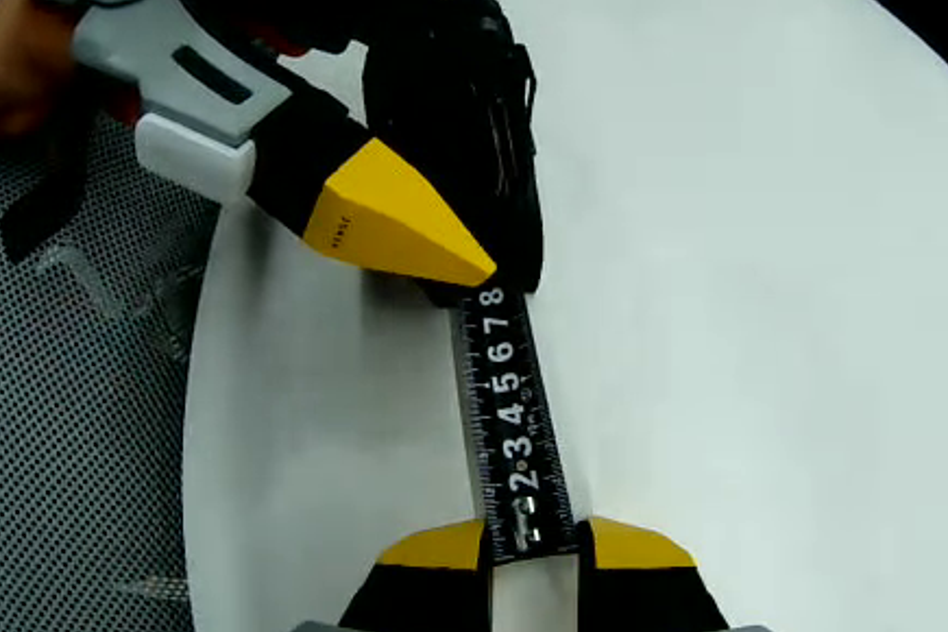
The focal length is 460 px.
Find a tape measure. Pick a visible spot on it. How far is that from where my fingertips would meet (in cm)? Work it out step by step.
Where the fingertips would meet: pixel (549, 500), depth ≈ 12.5 cm
Tape measure: pixel (528, 521), depth ≈ 10.4 cm
Ahead = object depth − fingertip depth = 10.4 − 12.5 = -2.1 cm
Right of the fingertips ≈ -0.6 cm
Down from the fingertips ≈ -0.4 cm
Distance = √(ahead² + right² + down²) = √((-2.1)² + (-0.6)² + (-0.4)²) = 2.2 cm
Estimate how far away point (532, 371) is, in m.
0.135
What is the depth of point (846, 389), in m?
0.133
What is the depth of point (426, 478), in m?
0.132
